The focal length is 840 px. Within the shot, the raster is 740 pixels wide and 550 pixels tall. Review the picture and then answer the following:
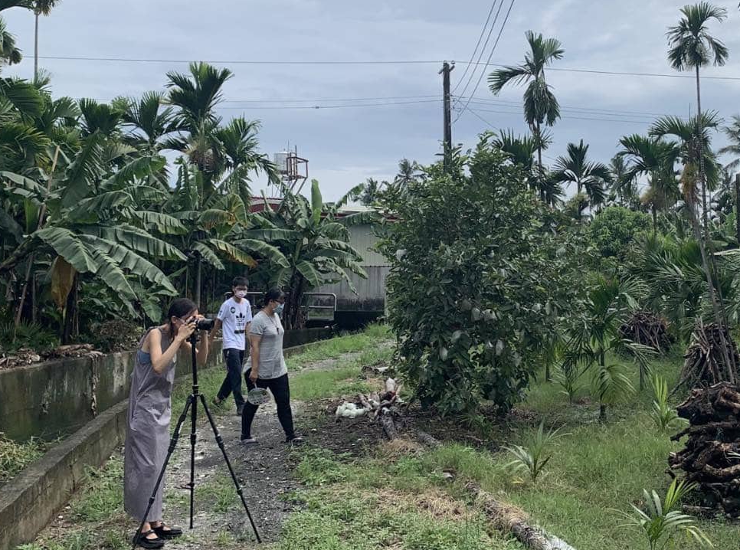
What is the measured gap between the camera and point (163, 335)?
671 centimetres

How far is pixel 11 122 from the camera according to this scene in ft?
49.5

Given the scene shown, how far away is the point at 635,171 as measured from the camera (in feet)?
65.1

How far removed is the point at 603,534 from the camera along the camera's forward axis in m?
6.30

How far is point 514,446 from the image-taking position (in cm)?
954

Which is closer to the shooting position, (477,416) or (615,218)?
(477,416)

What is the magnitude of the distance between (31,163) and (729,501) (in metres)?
13.3

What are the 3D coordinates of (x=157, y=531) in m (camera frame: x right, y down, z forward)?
(-1.54, 1.88, 6.70)

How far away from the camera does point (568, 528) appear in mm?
6313

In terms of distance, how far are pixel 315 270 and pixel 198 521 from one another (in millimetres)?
20647

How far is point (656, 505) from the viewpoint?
5939 mm

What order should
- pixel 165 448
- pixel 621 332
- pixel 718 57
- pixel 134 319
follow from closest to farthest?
pixel 165 448
pixel 621 332
pixel 134 319
pixel 718 57

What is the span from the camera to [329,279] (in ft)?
93.6

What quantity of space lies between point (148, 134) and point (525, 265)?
1610 cm

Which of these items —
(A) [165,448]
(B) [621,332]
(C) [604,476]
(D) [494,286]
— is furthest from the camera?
(B) [621,332]

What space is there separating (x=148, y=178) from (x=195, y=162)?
2.42 metres

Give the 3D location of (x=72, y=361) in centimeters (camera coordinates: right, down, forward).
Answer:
(-459, 130, 1405)

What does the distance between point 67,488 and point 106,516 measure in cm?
101

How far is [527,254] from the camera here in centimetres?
1081

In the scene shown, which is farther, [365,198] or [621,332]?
[365,198]

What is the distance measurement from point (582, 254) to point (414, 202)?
2440 mm

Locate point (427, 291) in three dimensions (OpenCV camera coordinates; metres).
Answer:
(0.73, 0.20, 10.60)

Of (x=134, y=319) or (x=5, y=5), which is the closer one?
(x=5, y=5)
